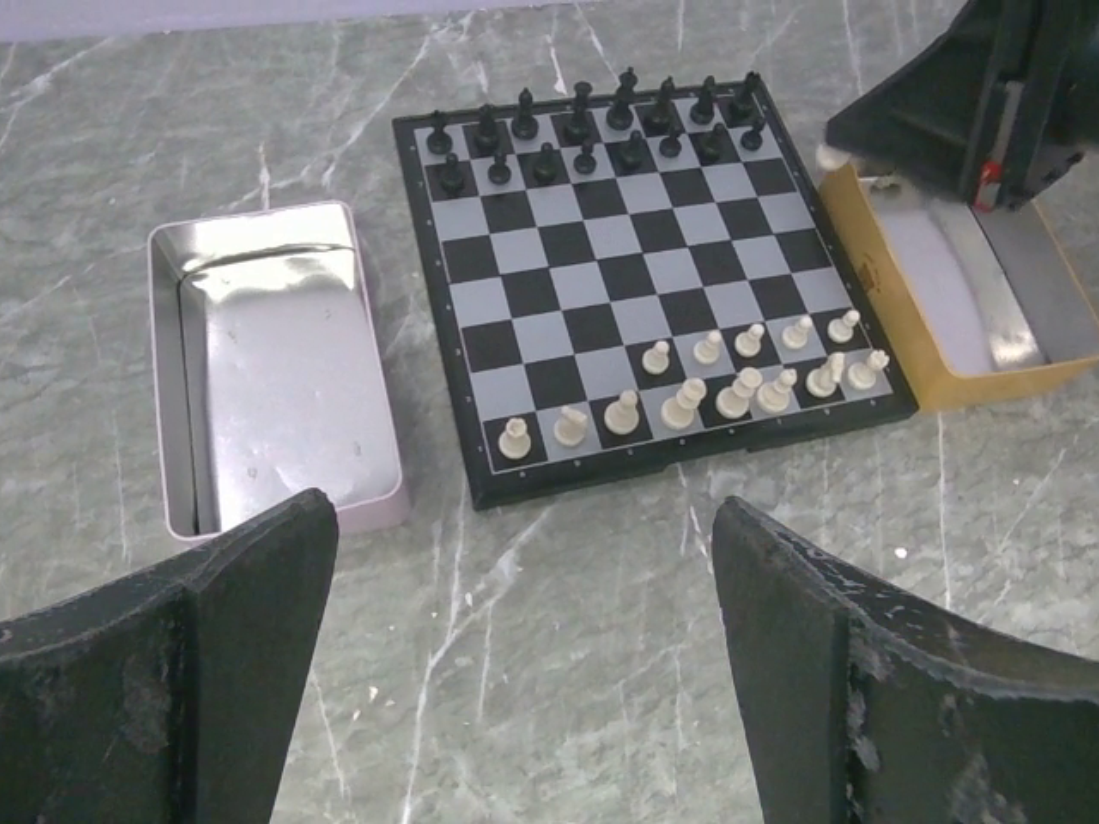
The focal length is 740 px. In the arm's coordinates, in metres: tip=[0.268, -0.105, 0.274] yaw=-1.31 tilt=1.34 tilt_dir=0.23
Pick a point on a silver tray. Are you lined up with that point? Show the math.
Silver tray: at (273, 411)
Spot straight below the gripper: (486, 670)
Error right in the image ~ -0.131 m
Error up in the image ~ 0.143 m
Image right, in the arm's axes = (cos(yaw), sin(yaw)) = (cos(-1.31), sin(-1.31)) = (0.258, -0.966)
Image up, in the arm's axes = (-sin(yaw), cos(yaw)) = (0.966, 0.258)
Move = error right * image right + error up * image up = -0.131 * (0.258, -0.966) + 0.143 * (0.966, 0.258) = (0.104, 0.163) m
New position = tip + move = (0.268, -0.105) + (0.104, 0.163) = (0.372, 0.058) m
Distance to move = sqrt(0.104**2 + 0.163**2) = 0.193 m
Lined up (within 0.02 m)? 0.193 >= 0.02, so no
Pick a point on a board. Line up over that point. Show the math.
Board: at (673, 249)
Spot straight below the gripper: (486, 670)
Error right in the image ~ 0.112 m
Error up in the image ~ 0.264 m
Image right, in the arm's axes = (cos(yaw), sin(yaw)) = (cos(-1.31), sin(-1.31)) = (0.258, -0.966)
Image up, in the arm's axes = (-sin(yaw), cos(yaw)) = (0.966, 0.258)
Move = error right * image right + error up * image up = 0.112 * (0.258, -0.966) + 0.264 * (0.966, 0.258) = (0.284, -0.040) m
New position = tip + move = (0.268, -0.105) + (0.284, -0.040) = (0.552, -0.145) m
Distance to move = sqrt(0.284**2 + (-0.040)**2) = 0.287 m
Already lined up (within 0.02 m)? 0.287 >= 0.02, so no
